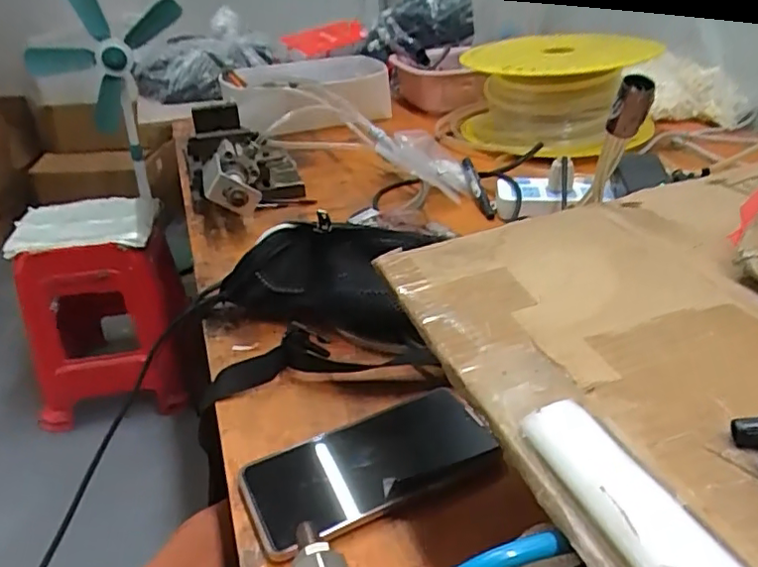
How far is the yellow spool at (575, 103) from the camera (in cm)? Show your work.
Edge pixels: (462, 53), (662, 53)
Physical size: about 30.4 cm
Apparent size = 662 - 462 = 200 px
Focal length: about 600 px
Distance = focal length * physical size / apparent size = 600 * 30.4 / 200 = 91.2 cm
